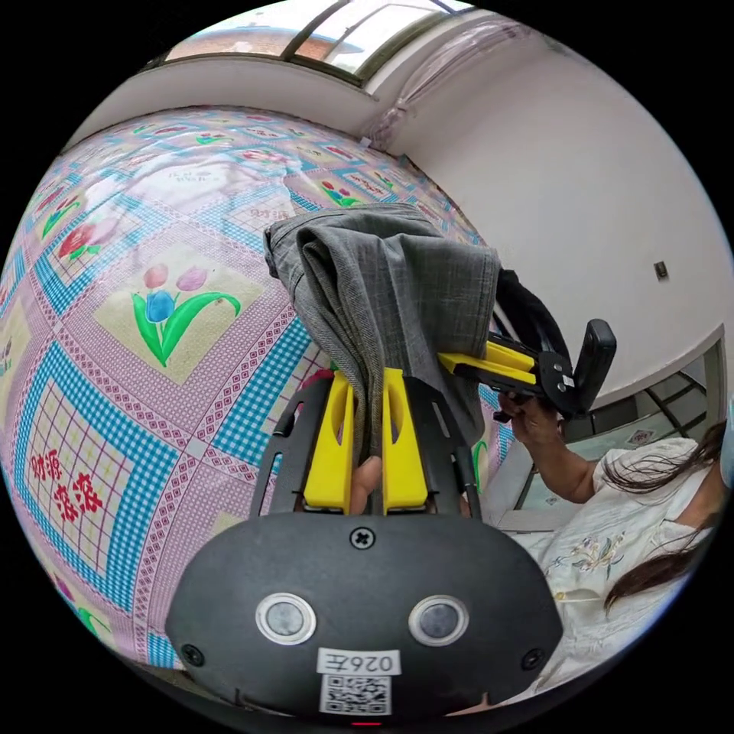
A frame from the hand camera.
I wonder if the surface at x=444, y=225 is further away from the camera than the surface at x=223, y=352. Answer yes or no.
yes
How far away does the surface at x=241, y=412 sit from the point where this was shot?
about 210 millimeters
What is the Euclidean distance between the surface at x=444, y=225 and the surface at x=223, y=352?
about 1058 millimeters
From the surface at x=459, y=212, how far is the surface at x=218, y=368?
about 1584 millimeters
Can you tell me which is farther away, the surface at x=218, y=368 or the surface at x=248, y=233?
the surface at x=248, y=233
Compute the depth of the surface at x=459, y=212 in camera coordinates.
about 1105 millimeters
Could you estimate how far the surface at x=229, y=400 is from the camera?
about 206 millimeters
